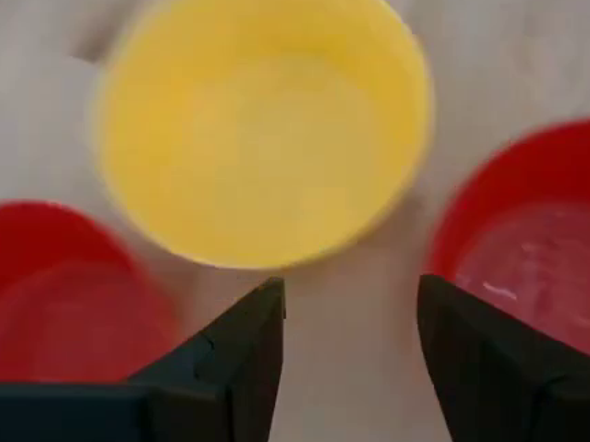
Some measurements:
depth of point column 54, row 441
=> 0.037 meters.
Please report the distance between the lens and point column 347, row 141.
=> 0.190 meters.
What distance is the yellow bowl at pixel column 262, row 112 from the camera at?
=> 0.200 meters.
Check if point column 401, row 43 is closer to camera than point column 415, row 207.
=> Yes.
Is it point column 101, row 122 or point column 434, row 100 that's farther from the camera?
=> Point column 434, row 100.
Straight-line distance, point column 415, row 207 to the yellow bowl at pixel column 262, row 112?
=> 0.079 meters.
Say the depth of point column 270, row 133.
=> 0.196 meters.
